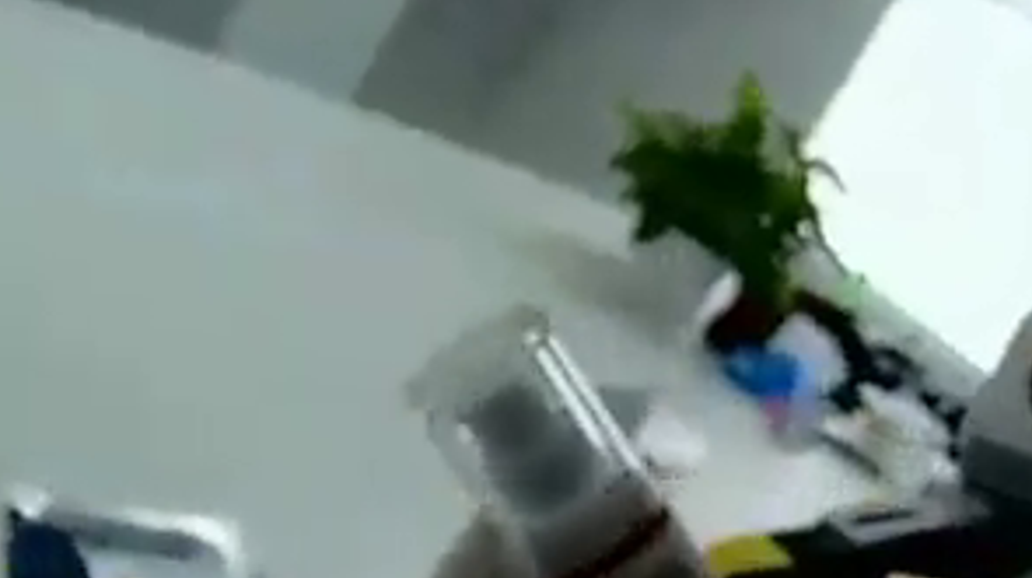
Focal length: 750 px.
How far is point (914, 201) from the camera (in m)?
2.138
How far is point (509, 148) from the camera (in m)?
3.029
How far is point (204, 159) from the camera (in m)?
0.681
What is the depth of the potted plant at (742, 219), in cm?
114.4
